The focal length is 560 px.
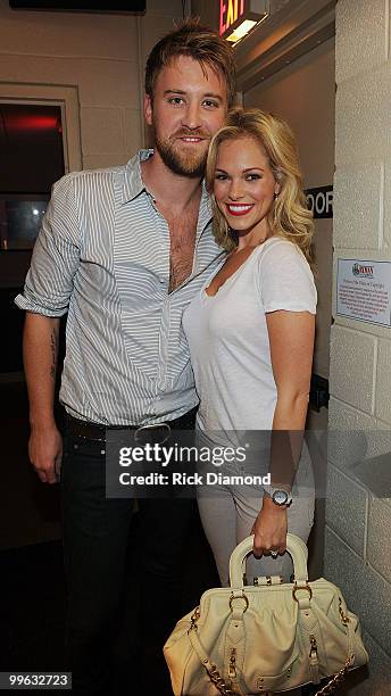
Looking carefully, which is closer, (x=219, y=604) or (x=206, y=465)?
(x=219, y=604)

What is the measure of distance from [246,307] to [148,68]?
0.78 metres

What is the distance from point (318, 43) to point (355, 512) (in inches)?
56.5

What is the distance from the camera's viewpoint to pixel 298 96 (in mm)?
1972

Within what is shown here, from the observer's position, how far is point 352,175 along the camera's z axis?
135cm

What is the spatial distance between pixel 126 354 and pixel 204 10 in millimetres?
1983

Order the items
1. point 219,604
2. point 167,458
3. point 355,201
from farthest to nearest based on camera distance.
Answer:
point 167,458, point 355,201, point 219,604

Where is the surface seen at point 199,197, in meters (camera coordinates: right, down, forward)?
(0.01, -0.43, 1.62)

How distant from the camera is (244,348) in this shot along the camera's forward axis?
1.27 meters

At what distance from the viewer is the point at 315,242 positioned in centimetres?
192

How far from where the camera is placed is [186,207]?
159cm

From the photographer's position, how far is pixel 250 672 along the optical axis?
1132 mm

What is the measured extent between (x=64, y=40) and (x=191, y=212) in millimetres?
1682

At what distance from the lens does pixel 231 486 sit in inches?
54.5

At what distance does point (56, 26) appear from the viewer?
2.70 metres

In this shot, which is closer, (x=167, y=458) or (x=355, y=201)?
(x=355, y=201)

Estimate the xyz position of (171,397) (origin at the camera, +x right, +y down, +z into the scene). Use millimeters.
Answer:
(-68, 138, 1574)

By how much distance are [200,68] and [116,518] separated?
4.02 ft

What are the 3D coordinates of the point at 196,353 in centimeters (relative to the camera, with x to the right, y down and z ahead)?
(0, 1, 140)

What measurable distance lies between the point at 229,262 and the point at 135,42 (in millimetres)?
1921

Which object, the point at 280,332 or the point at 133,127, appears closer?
the point at 280,332

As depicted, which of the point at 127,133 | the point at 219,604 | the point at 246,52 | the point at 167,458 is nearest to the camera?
the point at 219,604

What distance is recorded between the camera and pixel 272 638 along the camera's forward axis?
112 centimetres
